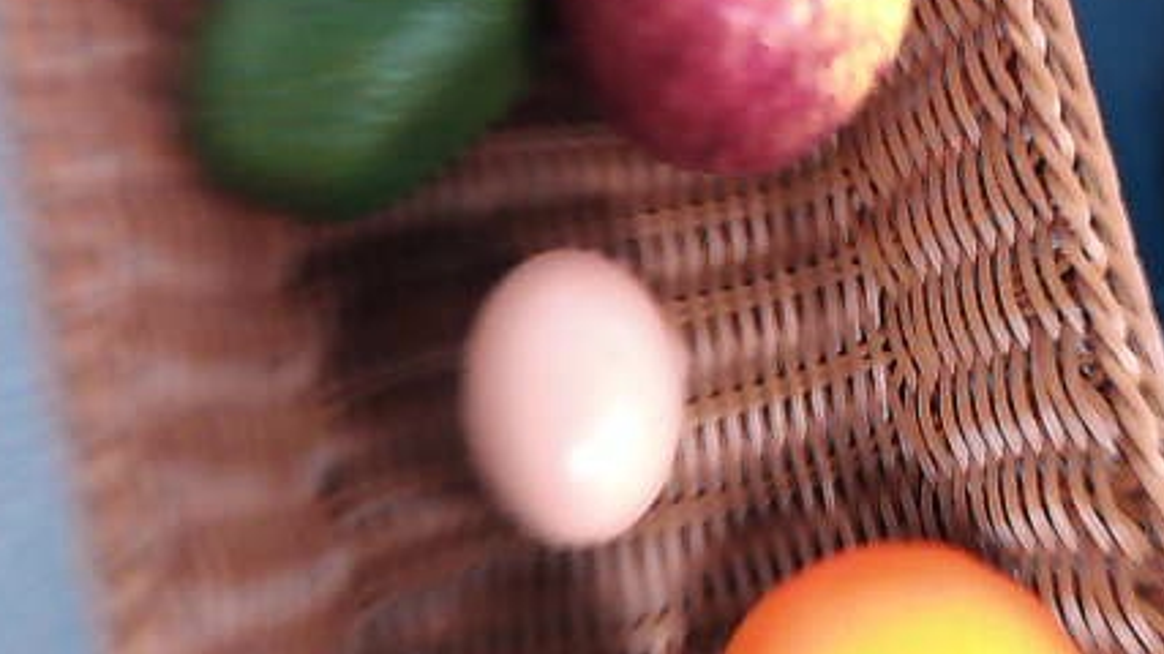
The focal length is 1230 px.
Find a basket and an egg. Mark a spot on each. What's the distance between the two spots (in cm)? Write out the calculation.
Basket: pixel (928, 358), depth: about 28.0 cm
Egg: pixel (571, 377), depth: about 24.1 cm
Gap across the image: about 7.7 cm
Depth gap = 28.0 - 24.1 = 3.9 cm
Straight-line distance = sqrt(gap across the image^2 + depth gap^2) = sqrt(7.7^2 + 3.9^2) = 8.6 cm
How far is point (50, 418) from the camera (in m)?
0.275
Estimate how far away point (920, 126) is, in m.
0.274
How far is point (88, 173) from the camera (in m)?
0.220
